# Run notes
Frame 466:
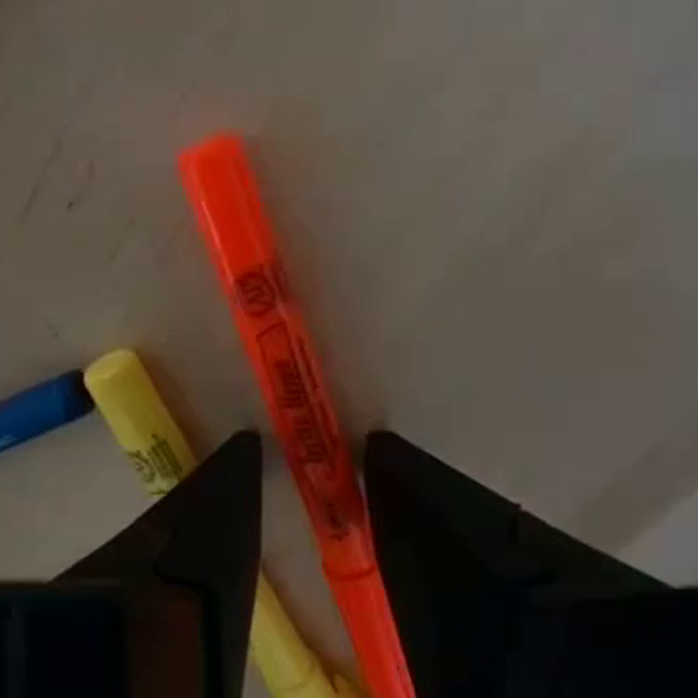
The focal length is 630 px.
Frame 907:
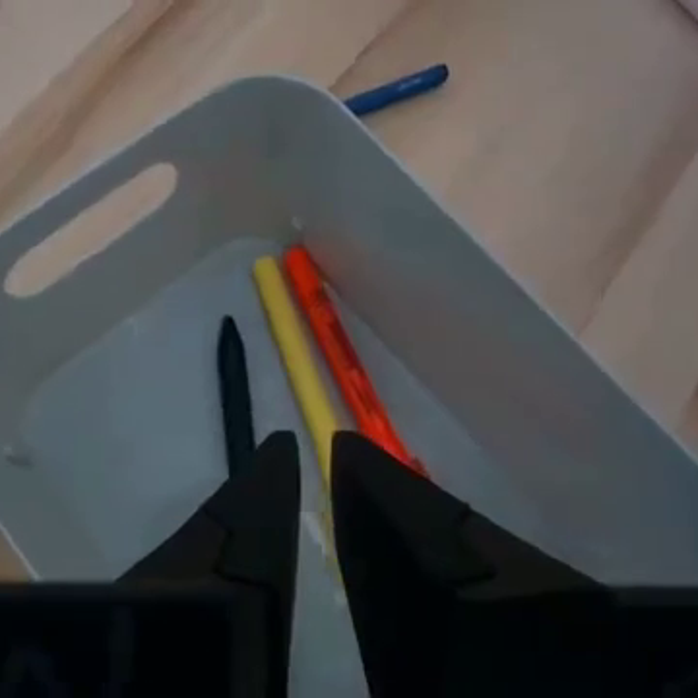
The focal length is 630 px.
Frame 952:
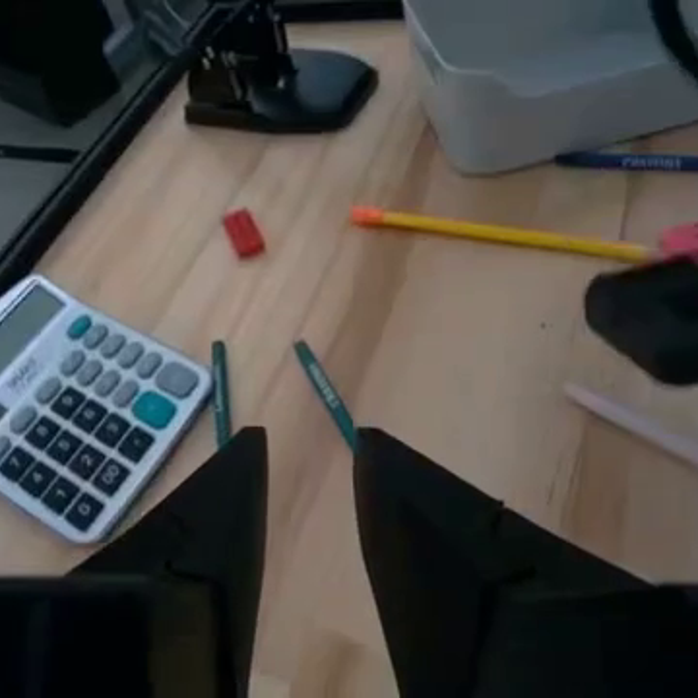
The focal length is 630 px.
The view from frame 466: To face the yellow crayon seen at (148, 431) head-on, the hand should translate 2.8cm left and 1.2cm up.
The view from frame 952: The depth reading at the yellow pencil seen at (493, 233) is 38.0cm.
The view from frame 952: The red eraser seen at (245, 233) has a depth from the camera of 43.3cm.
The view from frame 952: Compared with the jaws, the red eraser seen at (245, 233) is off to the left.
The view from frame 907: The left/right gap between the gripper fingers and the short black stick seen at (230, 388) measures 2.3cm left.
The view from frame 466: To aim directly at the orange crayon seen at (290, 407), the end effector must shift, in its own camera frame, up.
